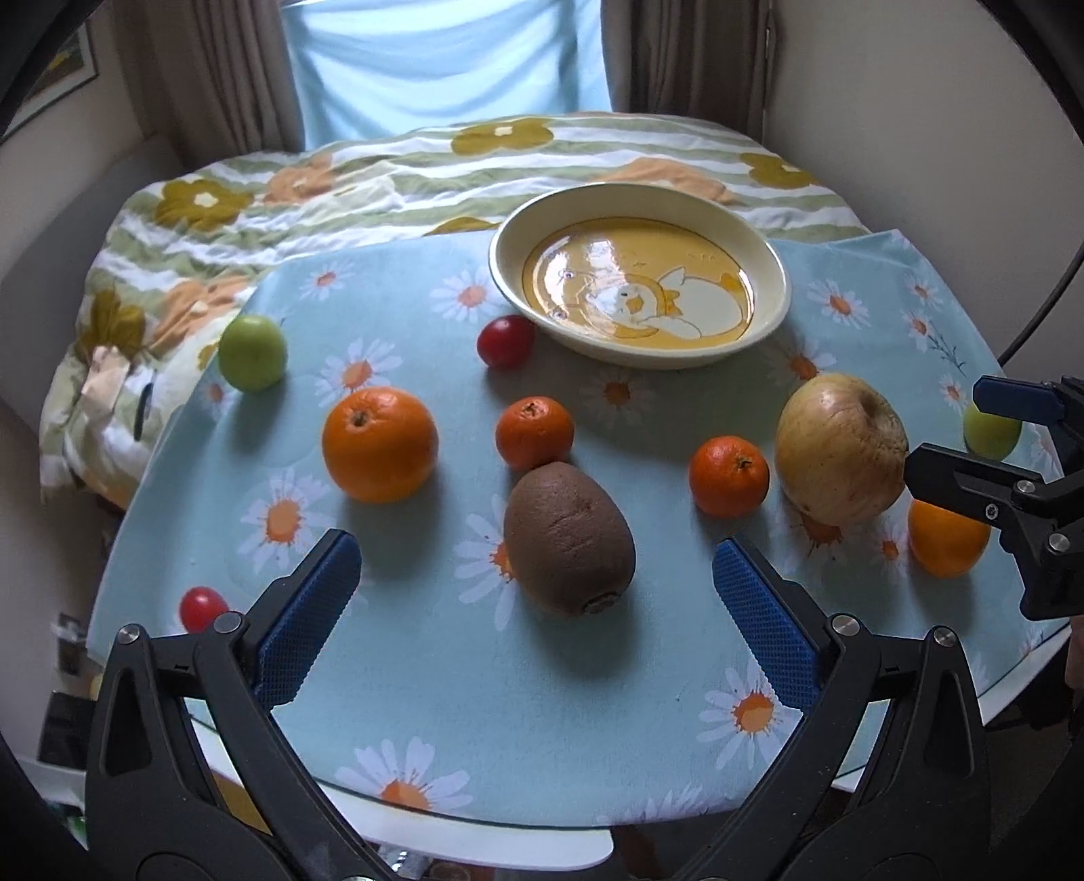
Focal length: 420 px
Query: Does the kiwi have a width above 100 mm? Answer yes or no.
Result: No.
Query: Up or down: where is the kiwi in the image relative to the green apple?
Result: Down.
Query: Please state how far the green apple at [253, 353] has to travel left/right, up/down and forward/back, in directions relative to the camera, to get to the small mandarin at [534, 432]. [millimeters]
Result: Right 181 mm, down 47 mm, back 37 mm.
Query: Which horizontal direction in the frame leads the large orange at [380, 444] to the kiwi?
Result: Right.
